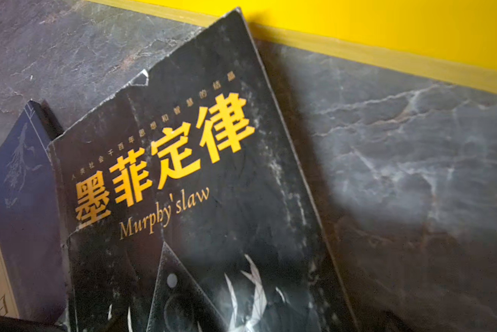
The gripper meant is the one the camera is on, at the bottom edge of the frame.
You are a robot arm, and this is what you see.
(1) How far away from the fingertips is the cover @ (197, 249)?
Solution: 4 centimetres.
